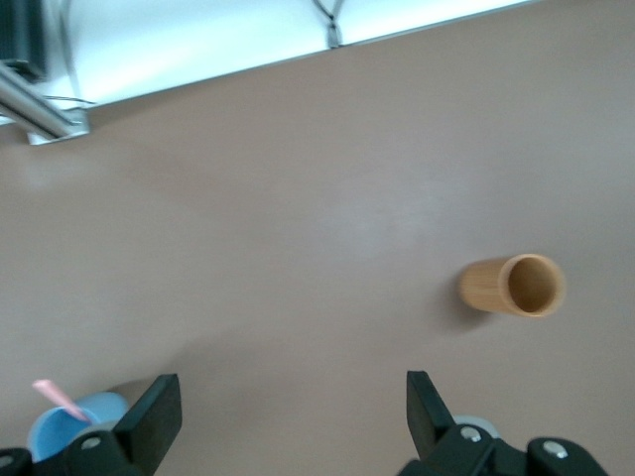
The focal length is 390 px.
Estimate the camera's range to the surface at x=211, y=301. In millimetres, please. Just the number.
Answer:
579
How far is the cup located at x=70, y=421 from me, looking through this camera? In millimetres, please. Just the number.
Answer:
494
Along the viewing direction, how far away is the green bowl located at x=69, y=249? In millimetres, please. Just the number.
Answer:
not found
